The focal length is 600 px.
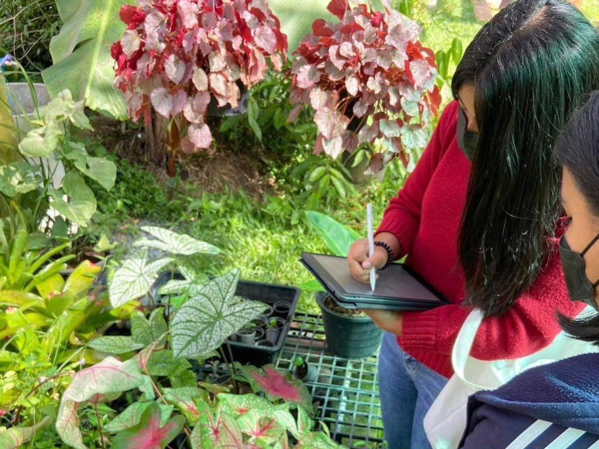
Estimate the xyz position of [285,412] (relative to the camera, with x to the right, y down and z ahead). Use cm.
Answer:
(-3, 43, 136)

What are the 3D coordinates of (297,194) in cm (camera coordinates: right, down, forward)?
(-1, -18, 351)

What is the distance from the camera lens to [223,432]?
47.0 inches

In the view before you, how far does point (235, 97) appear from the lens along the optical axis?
102 inches

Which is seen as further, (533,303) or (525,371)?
(533,303)

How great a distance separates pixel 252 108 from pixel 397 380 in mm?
2008

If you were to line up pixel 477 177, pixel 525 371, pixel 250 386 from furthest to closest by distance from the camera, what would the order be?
pixel 250 386
pixel 477 177
pixel 525 371

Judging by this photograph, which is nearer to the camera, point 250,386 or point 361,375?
point 250,386

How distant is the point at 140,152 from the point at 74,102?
1110mm

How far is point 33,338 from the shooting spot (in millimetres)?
1667

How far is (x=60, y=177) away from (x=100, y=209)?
21.1 inches

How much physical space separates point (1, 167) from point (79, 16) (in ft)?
3.25

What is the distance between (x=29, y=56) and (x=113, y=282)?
2.87m

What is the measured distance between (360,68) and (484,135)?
160 centimetres

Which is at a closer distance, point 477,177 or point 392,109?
point 477,177

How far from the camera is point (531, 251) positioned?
43.5 inches

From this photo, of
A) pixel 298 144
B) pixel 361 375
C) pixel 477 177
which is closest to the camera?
pixel 477 177

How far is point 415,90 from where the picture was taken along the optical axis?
2.62 meters

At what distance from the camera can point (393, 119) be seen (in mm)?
2773

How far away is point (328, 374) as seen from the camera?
2.02 m

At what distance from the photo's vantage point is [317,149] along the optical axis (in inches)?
112

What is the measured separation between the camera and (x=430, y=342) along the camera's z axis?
126 centimetres

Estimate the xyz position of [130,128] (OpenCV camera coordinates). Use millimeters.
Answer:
(-999, -567, 3545)
